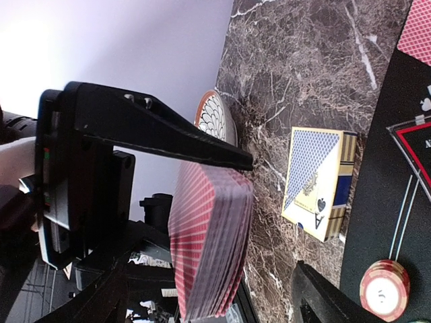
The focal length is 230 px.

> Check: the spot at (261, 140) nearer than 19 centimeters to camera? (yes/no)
No.
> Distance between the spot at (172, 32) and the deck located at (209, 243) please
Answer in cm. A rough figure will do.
48 centimeters.
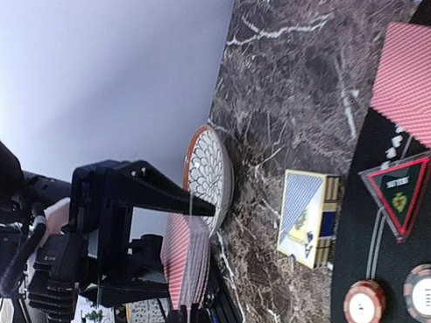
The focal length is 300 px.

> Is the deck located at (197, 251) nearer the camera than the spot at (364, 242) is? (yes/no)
Yes.
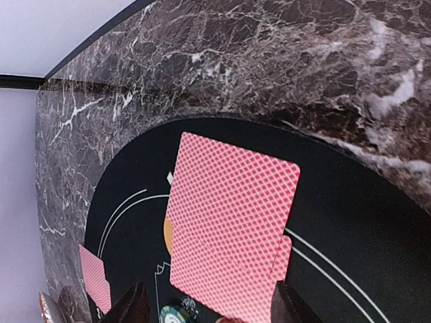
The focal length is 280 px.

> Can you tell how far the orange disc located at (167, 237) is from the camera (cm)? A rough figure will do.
20 centimeters.
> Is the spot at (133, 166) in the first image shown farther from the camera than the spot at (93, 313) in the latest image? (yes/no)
No.
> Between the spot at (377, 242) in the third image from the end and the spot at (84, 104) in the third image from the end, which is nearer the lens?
The spot at (84, 104) in the third image from the end.
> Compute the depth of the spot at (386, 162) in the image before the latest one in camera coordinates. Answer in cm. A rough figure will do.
21 centimeters.
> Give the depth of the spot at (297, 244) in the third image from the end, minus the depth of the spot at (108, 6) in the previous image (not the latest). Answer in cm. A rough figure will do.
-26 centimeters.
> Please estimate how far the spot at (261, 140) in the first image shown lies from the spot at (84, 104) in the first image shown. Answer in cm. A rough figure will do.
25 centimeters.
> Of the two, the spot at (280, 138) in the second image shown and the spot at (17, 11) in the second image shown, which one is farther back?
The spot at (17, 11) in the second image shown.
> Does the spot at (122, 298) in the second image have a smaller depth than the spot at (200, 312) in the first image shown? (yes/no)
No.
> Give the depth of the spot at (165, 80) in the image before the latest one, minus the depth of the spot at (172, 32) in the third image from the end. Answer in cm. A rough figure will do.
15 centimeters.
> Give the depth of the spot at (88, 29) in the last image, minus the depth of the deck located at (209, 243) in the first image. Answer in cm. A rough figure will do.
27 centimeters.
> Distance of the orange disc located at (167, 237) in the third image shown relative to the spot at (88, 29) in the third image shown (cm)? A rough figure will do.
31 centimeters.
